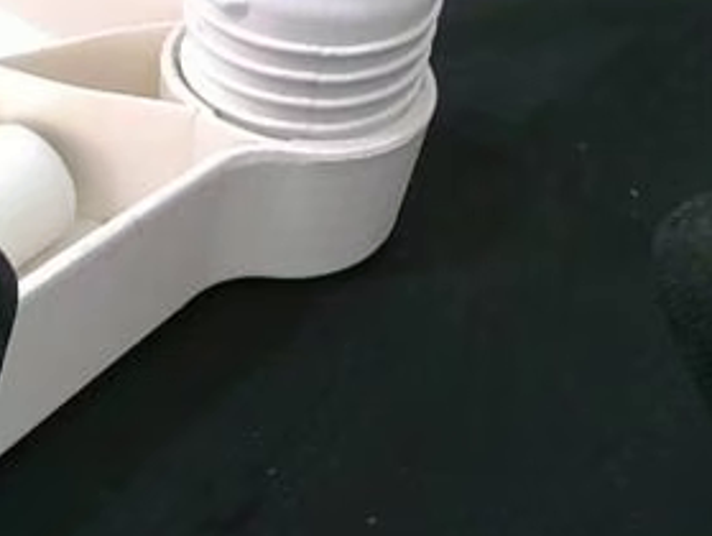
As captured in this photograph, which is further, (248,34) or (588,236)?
(588,236)

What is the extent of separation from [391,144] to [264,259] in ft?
0.128

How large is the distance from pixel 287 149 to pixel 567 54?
150 mm

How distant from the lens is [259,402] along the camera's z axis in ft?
0.712

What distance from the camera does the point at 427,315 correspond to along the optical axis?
240 mm

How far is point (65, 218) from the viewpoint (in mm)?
218

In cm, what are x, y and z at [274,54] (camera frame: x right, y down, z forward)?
(-1.6, -4.3, 20.5)

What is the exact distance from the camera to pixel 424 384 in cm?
22.7

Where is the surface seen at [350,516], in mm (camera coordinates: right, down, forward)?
(-1, 47, 205)

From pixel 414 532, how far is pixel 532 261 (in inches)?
3.12

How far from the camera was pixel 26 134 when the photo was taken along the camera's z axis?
0.704 feet

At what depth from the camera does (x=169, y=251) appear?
0.211 meters

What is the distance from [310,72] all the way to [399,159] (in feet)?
0.111

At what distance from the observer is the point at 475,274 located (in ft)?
0.823

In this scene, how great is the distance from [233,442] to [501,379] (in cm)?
6.1

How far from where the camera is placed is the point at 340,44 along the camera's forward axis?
20.4cm

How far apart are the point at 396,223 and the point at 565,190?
0.165 ft

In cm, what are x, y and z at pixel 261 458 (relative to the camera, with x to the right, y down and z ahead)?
(-1.9, 3.7, 20.9)

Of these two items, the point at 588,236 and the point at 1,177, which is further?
the point at 588,236

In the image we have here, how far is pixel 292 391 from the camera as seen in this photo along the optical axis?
0.220 metres
